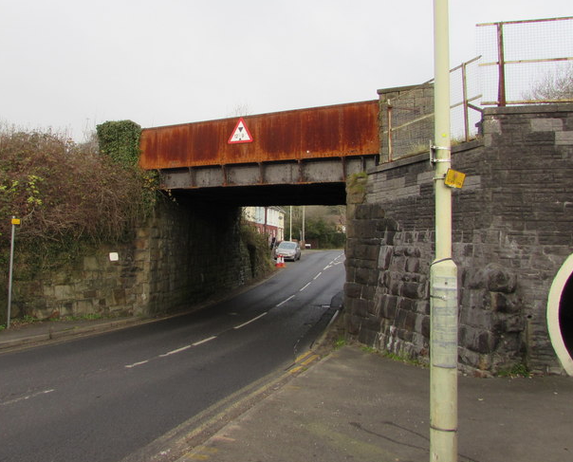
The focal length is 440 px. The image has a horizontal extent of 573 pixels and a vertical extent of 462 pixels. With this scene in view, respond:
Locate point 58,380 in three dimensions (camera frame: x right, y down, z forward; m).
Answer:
(-3.81, 2.50, 7.38)

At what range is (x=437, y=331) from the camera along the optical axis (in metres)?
3.40

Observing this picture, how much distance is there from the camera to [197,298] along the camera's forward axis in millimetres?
19393

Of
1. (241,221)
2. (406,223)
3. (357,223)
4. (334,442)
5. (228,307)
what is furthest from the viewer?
(241,221)

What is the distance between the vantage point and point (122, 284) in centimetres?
1521

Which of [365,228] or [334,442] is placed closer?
[334,442]

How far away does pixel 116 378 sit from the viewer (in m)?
7.53

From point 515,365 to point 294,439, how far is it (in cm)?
399

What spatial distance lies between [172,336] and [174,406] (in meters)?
6.11

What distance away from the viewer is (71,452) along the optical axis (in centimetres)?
453

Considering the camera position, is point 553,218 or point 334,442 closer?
point 334,442

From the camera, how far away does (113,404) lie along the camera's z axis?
6.14m

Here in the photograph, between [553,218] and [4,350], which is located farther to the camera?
[4,350]

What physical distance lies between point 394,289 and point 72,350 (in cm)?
728

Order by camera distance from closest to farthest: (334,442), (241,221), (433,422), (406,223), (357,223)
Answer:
(433,422) → (334,442) → (406,223) → (357,223) → (241,221)

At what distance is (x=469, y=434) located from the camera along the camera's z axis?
181 inches

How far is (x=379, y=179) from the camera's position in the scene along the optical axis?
33.8 ft

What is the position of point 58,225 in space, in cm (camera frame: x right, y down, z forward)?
(-687, -17, 1337)

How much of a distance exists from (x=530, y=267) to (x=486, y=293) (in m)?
0.85

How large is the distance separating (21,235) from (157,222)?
14.2 ft

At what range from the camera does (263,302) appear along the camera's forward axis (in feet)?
64.6

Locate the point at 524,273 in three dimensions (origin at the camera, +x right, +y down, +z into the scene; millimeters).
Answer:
(3704, 665, 6794)

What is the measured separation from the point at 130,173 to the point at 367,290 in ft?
31.5
